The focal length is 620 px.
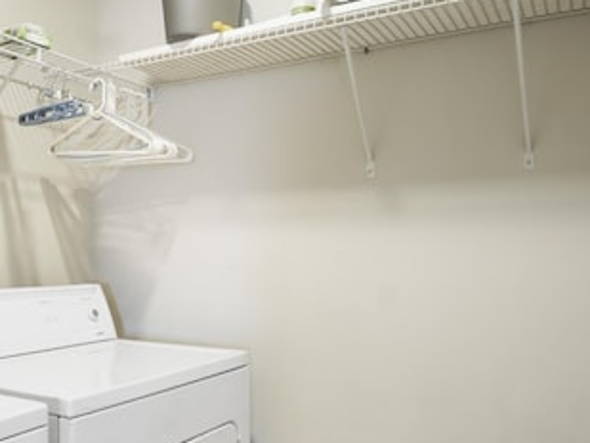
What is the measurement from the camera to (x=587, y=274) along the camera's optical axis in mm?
1675

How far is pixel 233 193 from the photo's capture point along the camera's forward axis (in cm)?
209

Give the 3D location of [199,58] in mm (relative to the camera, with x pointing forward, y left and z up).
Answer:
(1918, 304, 508)

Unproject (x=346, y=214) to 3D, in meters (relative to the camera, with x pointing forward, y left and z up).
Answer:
(1.93, -0.15, 0.02)

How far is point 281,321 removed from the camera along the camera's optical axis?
2.00m

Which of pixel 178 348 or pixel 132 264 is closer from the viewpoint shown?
pixel 178 348

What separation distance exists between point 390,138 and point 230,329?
806 millimetres

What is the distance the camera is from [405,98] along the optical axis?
1873 millimetres

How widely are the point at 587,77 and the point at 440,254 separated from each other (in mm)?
567

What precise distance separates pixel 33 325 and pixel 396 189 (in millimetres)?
1135

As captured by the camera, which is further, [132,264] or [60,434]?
[132,264]

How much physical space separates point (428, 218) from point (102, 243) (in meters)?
1.23

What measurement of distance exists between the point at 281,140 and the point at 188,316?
2.27 ft

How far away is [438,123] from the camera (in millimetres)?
1836

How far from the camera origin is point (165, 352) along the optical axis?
1770 millimetres

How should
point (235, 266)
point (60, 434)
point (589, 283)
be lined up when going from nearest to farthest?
point (60, 434) → point (589, 283) → point (235, 266)

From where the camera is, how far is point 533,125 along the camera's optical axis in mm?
1739

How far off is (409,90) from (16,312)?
1.30 m

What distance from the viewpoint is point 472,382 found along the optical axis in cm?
177

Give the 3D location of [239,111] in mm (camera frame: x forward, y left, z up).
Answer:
(2100, 196, 371)

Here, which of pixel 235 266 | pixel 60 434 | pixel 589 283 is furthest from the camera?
pixel 235 266

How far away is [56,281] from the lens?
7.01 ft
